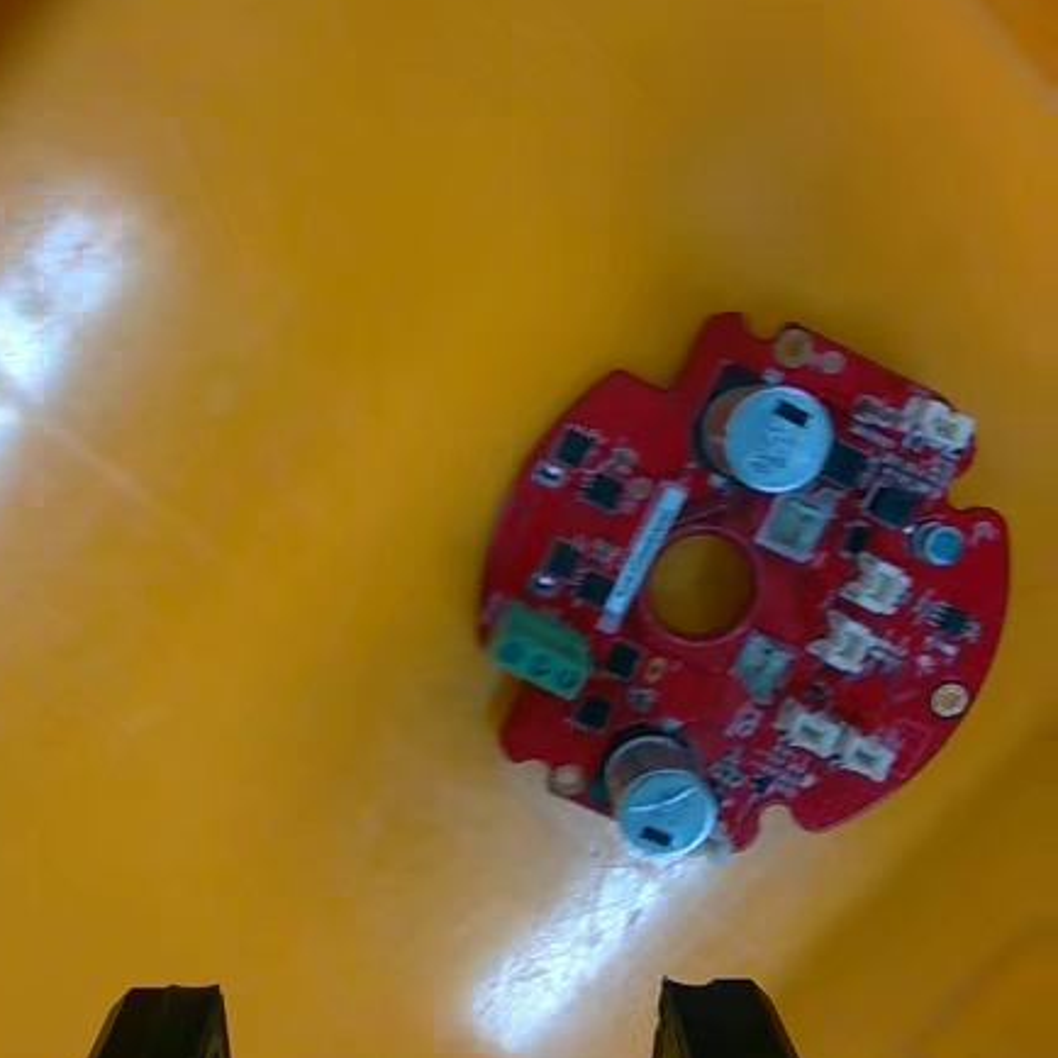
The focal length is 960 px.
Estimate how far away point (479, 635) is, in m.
0.169
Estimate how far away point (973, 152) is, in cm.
15.8
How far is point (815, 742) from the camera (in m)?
0.163
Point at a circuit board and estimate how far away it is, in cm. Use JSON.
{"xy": [864, 620], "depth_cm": 16.4}
